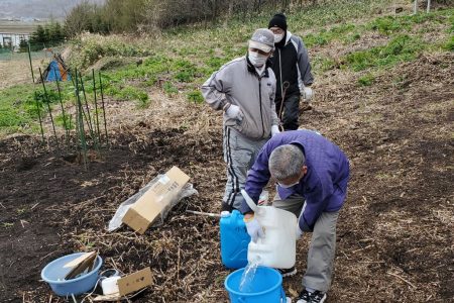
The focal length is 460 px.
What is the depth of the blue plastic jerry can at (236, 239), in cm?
304.9
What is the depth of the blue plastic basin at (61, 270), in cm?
295.1
